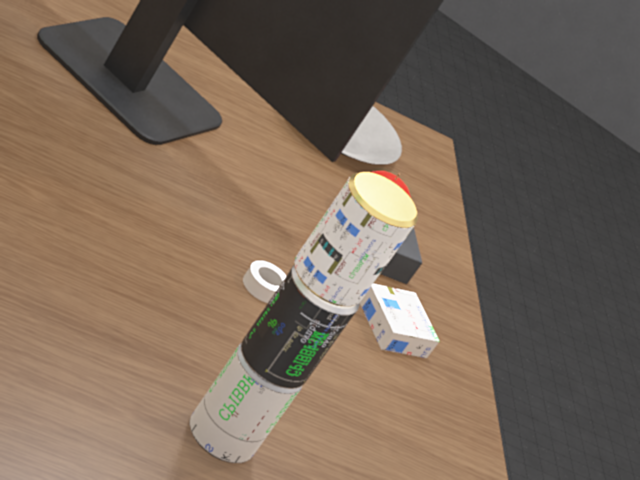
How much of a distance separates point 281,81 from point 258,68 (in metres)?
0.035

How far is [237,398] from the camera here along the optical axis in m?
1.736

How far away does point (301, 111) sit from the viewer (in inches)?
83.81

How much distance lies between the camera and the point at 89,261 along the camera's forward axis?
1.918 metres

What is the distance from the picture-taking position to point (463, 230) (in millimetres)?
2422

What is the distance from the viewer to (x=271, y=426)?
5.792 ft

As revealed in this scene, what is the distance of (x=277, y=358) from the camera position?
1701mm

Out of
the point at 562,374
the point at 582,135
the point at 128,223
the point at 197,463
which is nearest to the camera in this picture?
the point at 197,463

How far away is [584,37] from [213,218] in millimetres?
3199

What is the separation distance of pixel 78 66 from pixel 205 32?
0.537 feet

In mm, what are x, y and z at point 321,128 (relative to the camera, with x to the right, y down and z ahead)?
(2, -132, 2119)

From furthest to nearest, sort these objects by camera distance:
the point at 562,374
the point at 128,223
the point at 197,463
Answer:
the point at 562,374, the point at 128,223, the point at 197,463

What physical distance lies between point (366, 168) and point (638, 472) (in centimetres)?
166.7

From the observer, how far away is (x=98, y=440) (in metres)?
1.705

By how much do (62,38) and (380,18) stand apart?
431 mm

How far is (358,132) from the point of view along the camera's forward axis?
247.2 cm

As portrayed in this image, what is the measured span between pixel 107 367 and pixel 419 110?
293.1 cm

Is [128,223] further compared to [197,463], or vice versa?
[128,223]

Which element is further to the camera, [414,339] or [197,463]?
[414,339]

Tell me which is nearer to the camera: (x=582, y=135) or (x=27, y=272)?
(x=27, y=272)

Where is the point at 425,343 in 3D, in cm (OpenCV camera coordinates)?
(12.4, 12.2, 210.4)

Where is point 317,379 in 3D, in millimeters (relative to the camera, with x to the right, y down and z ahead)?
(-3, 154, 1972)

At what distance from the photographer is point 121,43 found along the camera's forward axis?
7.256ft
